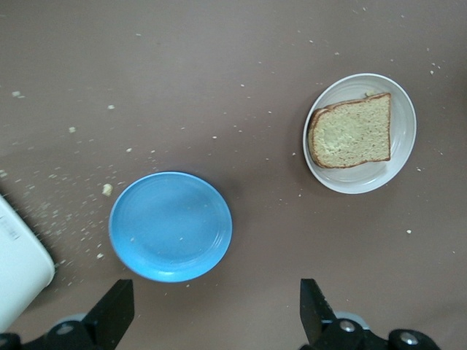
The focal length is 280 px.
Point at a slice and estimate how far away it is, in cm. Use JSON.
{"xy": [349, 136], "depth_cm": 46.1}
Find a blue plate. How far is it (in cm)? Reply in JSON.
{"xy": [171, 220], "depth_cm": 47.8}
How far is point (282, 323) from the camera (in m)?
0.568
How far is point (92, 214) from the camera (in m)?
0.464
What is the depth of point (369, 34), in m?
0.444
